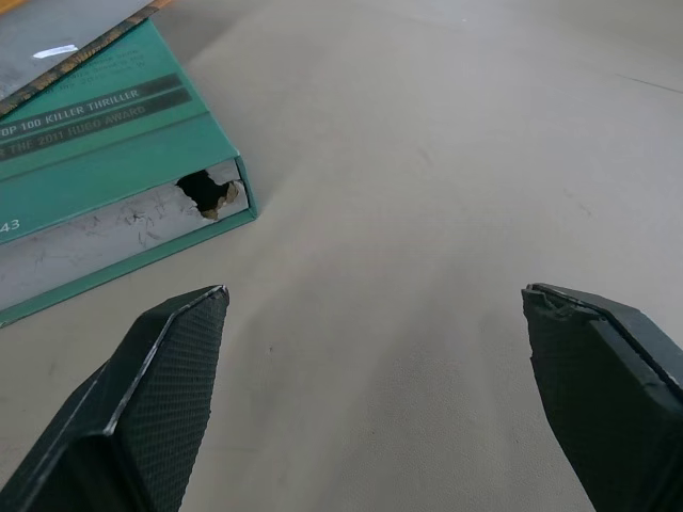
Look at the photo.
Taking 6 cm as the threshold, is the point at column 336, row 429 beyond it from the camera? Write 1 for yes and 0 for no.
1
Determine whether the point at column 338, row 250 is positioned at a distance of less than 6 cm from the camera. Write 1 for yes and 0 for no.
0
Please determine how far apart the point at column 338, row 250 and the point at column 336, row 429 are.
That's roughly 6.1 cm.
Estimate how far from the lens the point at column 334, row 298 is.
The camera is 13.6 cm from the point at column 334, row 298.
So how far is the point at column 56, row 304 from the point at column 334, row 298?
Straight line: 9.5 cm.
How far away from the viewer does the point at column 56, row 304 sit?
14.1 cm.
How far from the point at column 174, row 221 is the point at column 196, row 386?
Just about 8.4 cm.
